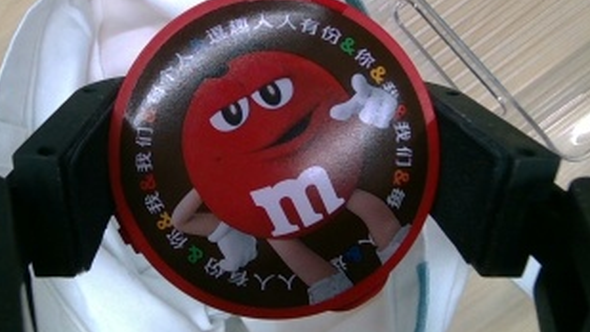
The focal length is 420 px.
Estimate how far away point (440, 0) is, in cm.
30.2
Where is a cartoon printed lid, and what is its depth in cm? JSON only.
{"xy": [273, 136], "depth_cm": 7.2}
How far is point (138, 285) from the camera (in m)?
0.234
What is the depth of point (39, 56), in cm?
25.4
